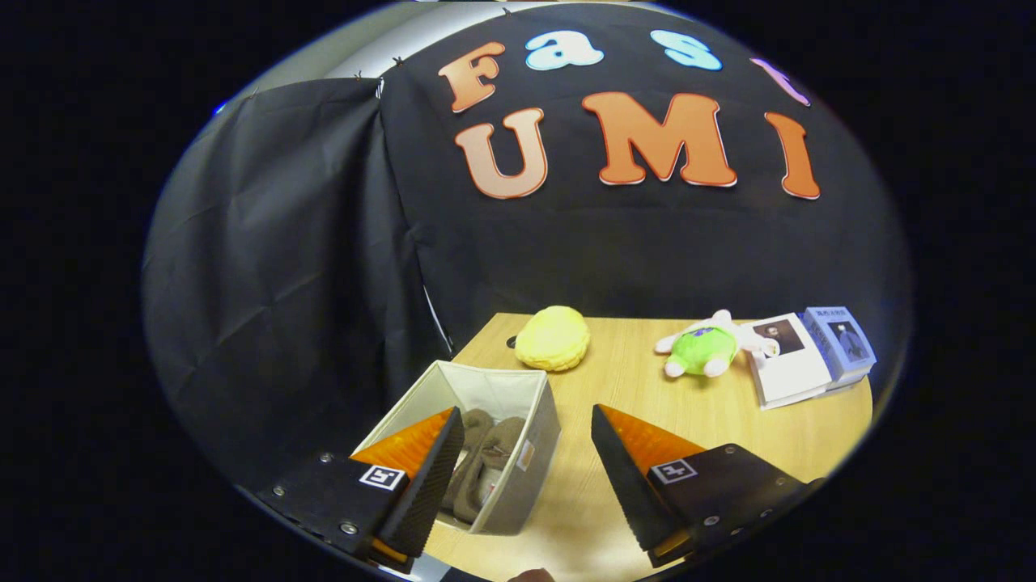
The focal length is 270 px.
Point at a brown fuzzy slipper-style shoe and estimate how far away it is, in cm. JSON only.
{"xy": [502, 439], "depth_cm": 36.7}
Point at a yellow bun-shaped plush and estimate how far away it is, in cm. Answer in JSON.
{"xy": [552, 340], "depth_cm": 51.6}
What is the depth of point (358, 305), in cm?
77.0
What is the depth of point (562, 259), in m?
0.775
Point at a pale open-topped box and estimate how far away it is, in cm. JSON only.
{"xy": [508, 393], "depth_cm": 35.9}
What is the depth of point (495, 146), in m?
0.673
